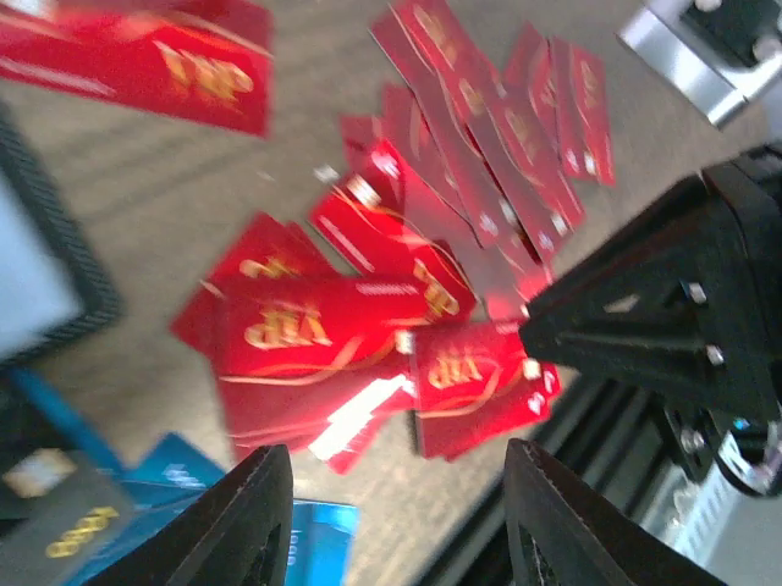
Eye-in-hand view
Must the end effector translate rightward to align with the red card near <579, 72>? Yes
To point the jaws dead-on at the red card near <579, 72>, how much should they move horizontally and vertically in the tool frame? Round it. Right by 0.11 m; up by 0.07 m
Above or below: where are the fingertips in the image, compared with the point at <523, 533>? Above
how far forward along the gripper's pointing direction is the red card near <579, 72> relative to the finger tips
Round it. 0.25 m
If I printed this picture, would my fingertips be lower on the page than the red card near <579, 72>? Yes
